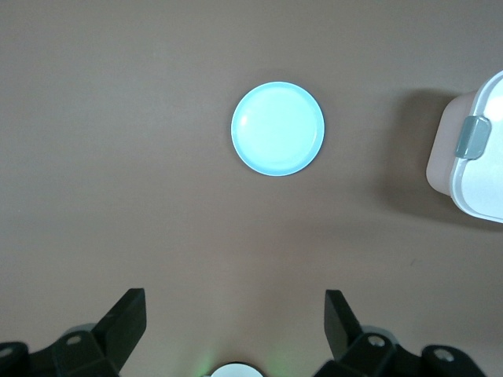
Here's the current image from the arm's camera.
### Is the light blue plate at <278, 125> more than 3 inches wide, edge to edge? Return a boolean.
True

